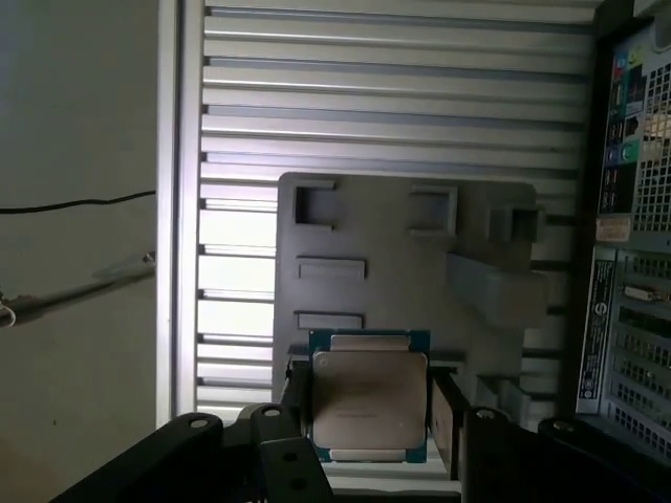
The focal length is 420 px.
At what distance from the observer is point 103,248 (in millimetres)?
1203

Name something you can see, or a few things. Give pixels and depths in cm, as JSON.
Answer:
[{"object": "cpu", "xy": [368, 402], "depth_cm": 15.5}, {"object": "grey tray", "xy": [410, 262], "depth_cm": 35.3}]

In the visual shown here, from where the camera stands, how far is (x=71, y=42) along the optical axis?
1158 mm

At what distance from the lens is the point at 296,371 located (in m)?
0.155

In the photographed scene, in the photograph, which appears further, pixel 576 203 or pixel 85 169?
pixel 85 169

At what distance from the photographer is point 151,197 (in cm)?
119.0

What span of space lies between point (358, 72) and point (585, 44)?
0.622 feet

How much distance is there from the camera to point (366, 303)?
0.356 meters

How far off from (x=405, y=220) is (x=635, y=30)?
21.6cm

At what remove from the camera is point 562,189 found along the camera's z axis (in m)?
0.352

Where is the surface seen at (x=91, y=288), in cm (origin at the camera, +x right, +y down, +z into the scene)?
(-35.5, 4.7, 59.6)

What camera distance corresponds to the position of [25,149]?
1.184 metres

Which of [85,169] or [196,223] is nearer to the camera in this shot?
[196,223]

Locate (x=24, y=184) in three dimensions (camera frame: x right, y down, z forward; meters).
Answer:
(-0.907, -0.208, 1.191)

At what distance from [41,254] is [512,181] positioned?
133.0 centimetres

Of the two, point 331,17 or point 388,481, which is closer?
point 331,17

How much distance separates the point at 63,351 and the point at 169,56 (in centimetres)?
119.5

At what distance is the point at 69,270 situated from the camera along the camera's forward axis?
1.208 m
